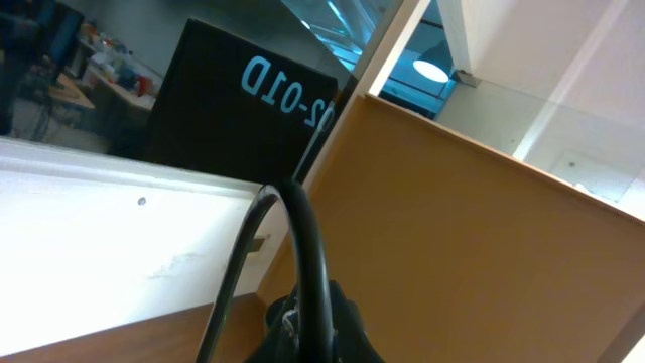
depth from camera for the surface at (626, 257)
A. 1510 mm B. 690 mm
B

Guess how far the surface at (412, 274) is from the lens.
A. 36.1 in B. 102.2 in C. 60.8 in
A

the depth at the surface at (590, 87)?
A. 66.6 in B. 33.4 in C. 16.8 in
A

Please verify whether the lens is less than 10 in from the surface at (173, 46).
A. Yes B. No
B

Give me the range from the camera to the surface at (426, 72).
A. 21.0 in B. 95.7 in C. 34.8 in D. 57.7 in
B

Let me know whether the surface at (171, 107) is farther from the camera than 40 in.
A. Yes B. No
B

